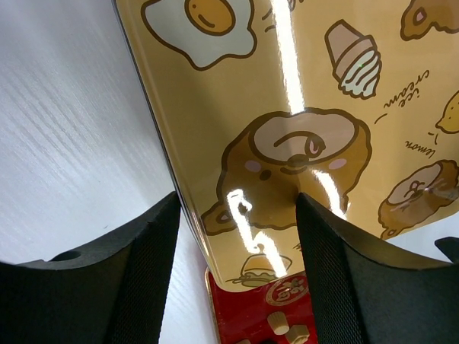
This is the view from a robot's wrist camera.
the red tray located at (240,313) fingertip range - 21 centimetres.
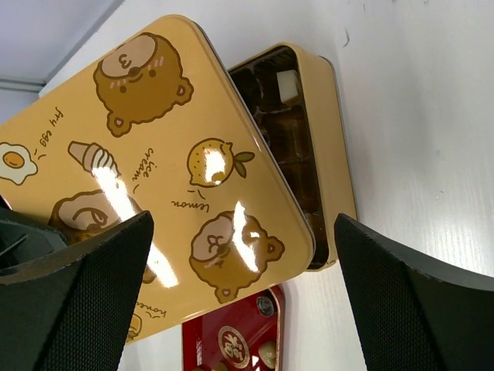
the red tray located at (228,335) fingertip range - 30 centimetres.
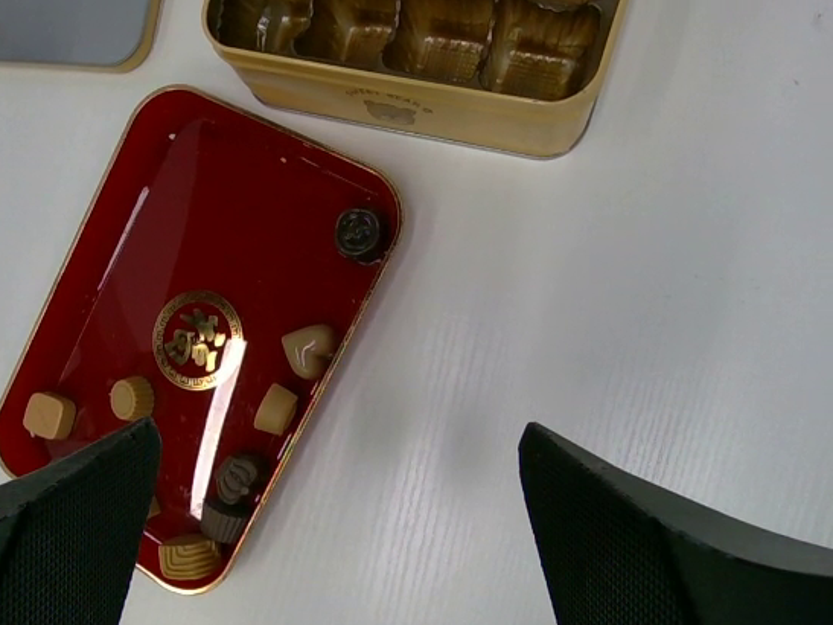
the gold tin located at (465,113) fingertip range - 18 centimetres.
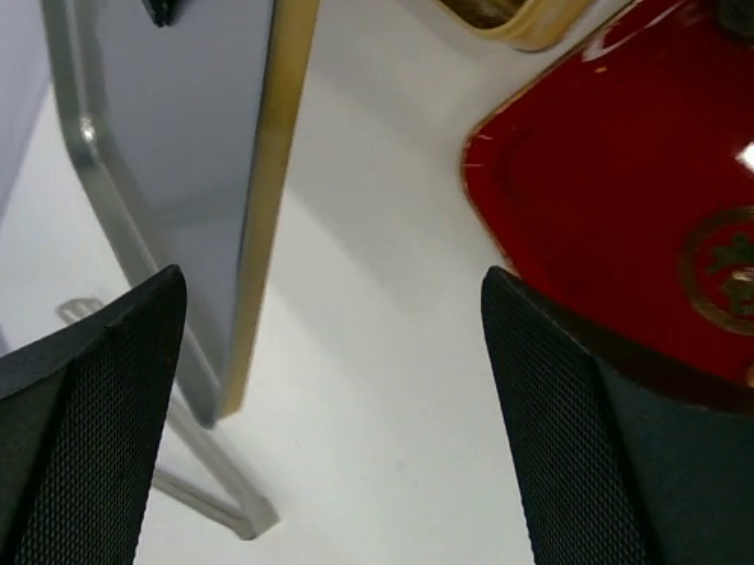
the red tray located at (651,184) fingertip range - 19 centimetres.
